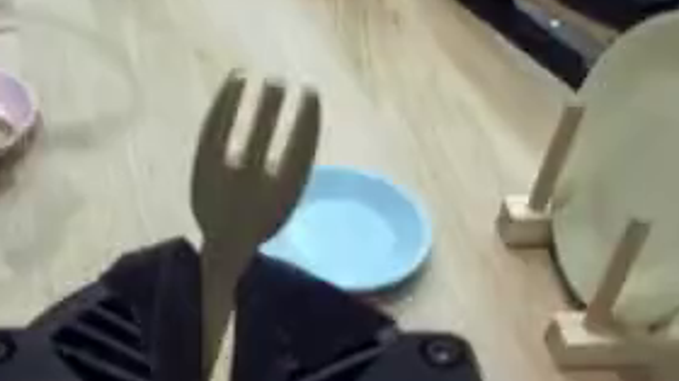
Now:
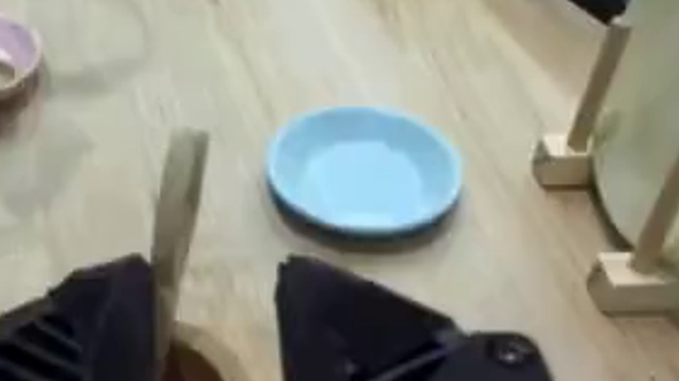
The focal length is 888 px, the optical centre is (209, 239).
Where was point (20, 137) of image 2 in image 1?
[17, 192]
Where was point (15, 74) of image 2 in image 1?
[12, 131]
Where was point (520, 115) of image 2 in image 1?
[485, 174]
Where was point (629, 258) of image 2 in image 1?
[582, 317]
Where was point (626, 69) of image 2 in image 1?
[581, 143]
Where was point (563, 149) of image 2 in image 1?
[524, 210]
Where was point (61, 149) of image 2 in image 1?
[57, 203]
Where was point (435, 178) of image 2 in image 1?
[407, 237]
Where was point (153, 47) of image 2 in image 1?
[143, 102]
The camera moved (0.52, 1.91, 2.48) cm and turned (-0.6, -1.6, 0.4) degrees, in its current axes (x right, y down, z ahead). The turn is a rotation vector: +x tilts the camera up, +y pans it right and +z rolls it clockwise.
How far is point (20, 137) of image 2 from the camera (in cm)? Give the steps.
Match in image 1: (17, 192)
Lens distortion: small
With the camera's turn undone = (17, 192) rotated by (0.6, 1.6, -0.4) degrees = (42, 184)
Parallax in y = 184 - 137 = 47 px
Pixels from centre = 184 - 239 = -55 px
Depth = (focal length * move down - pixels from centre * move ahead) / parallax = (888 * 1.91 - (-55) * 2.48) / 47 = (1696.08 - (-136.4)) / 47 = 1832.48 / 47 = 39.0 cm
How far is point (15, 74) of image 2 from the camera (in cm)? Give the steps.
Match in image 1: (12, 131)
Lens distortion: small
With the camera's turn undone = (12, 131) rotated by (0.6, 1.6, -0.4) degrees = (37, 123)
Parallax in y = 123 - 74 = 49 px
Pixels from centre = 123 - 239 = -116 px
Depth = (focal length * move down - pixels from centre * move ahead) / parallax = (888 * 1.91 - (-116) * 2.48) / 49 = (1696.08 - (-287.68)) / 49 = 1983.76 / 49 = 40.5 cm
